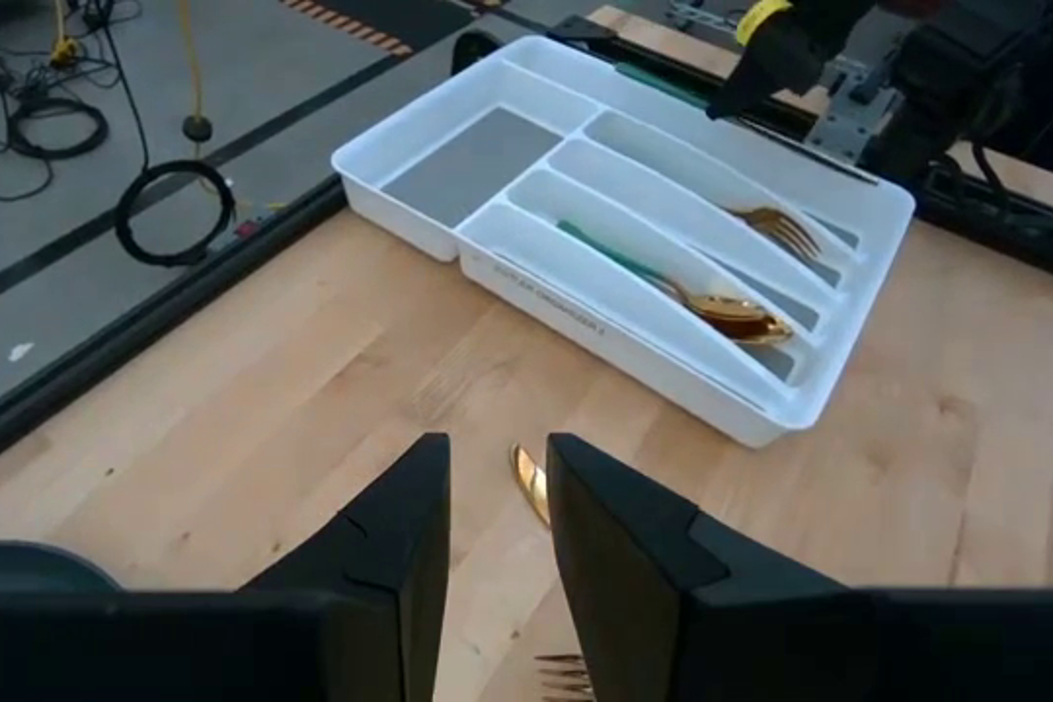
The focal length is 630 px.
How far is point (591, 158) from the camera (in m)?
0.547
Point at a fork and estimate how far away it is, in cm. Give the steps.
Location: (767, 221)
Endpoints: (749, 208), (820, 254)
Apparent span = sqrt((820 - 749)^2 + (254 - 208)^2) = 85 px
Physical span ≈ 6.8 cm
Depth = focal length * physical span / apparent span = 630 * 6.8 / 85 = 50.4 cm
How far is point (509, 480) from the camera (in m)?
0.393
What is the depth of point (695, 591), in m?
0.058
